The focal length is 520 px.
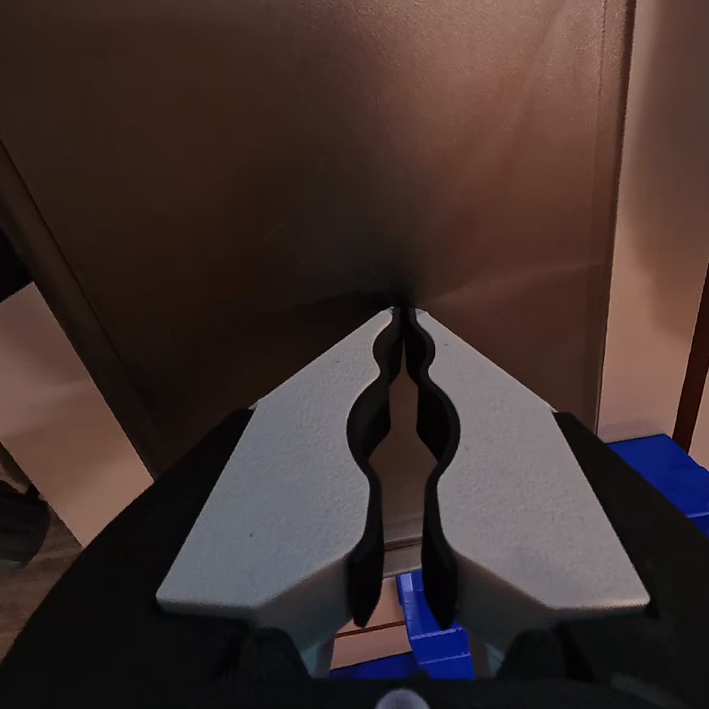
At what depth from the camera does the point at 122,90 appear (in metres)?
0.12

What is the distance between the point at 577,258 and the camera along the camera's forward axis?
148mm

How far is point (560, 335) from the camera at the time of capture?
0.16 m

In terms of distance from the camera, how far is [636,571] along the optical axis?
6.4 cm

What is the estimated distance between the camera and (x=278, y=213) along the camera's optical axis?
0.14 meters

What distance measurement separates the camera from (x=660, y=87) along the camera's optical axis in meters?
0.32

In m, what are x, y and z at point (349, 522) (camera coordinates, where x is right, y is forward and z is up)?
(0.000, 0.074, -0.024)

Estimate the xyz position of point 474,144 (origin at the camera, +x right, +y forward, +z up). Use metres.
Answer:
(0.031, 0.129, 0.053)

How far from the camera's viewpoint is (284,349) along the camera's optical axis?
15.9 cm

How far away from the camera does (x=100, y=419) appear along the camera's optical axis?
44.0 cm

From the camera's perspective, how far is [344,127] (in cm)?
12.6
